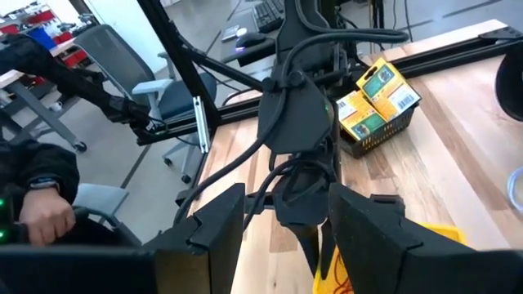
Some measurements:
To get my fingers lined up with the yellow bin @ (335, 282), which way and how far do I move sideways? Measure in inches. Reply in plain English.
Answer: The off-center distance of the yellow bin @ (335, 282) from the gripper centerline is 3.0in right.
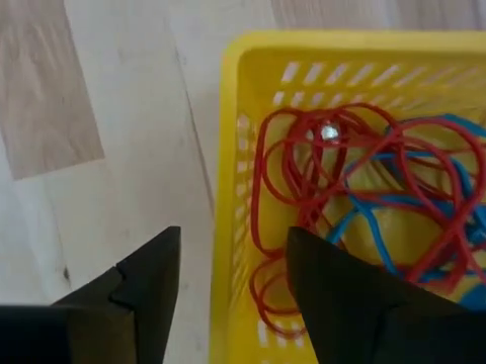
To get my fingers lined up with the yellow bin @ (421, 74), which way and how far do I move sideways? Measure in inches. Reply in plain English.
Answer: The off-center distance of the yellow bin @ (421, 74) from the gripper centerline is 2.1in right.
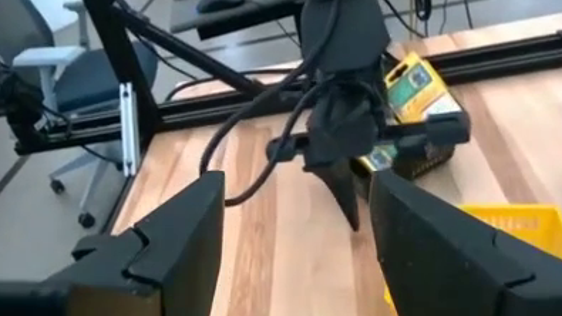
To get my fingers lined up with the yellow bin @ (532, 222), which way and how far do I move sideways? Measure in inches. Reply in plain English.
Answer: The off-center distance of the yellow bin @ (532, 222) from the gripper centerline is 9.8in right.
